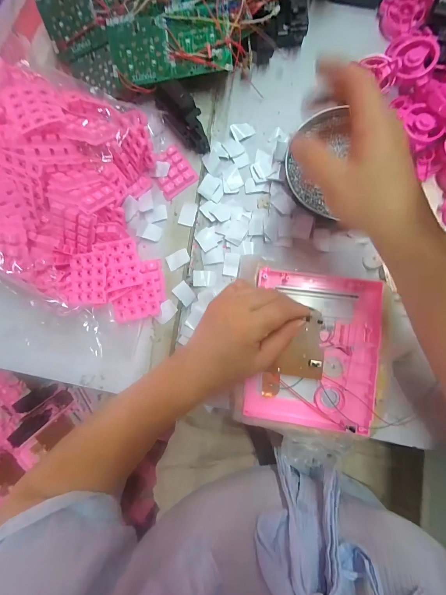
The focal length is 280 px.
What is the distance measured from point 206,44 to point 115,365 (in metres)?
0.398

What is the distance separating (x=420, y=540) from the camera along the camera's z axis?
0.235 m

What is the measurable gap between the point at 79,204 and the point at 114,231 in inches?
1.70

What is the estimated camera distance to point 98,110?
1.041 ft

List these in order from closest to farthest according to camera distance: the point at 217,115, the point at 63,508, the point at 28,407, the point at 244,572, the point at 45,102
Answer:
the point at 244,572
the point at 63,508
the point at 45,102
the point at 217,115
the point at 28,407

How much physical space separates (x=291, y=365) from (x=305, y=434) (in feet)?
0.247

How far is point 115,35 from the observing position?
0.339 metres

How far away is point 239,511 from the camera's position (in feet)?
0.770

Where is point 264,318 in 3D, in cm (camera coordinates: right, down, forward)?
(3.6, 1.8, 24.2)

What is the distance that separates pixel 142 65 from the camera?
1.116 ft

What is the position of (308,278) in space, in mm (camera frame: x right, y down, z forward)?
(98, -21, 321)

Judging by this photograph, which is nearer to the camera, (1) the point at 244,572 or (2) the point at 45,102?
(1) the point at 244,572

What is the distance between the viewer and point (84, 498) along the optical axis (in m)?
0.263

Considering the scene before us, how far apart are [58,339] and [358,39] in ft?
1.801

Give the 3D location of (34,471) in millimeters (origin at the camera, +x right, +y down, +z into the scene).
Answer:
(-185, 171, 276)

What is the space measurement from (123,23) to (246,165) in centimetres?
21.8

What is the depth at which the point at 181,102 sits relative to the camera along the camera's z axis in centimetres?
33.5

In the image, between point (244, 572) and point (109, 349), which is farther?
point (109, 349)

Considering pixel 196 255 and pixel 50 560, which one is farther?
pixel 196 255

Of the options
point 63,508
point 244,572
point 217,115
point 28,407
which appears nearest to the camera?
point 244,572

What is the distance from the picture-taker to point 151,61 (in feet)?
1.109

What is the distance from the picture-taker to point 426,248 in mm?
192

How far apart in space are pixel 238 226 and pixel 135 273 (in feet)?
0.463
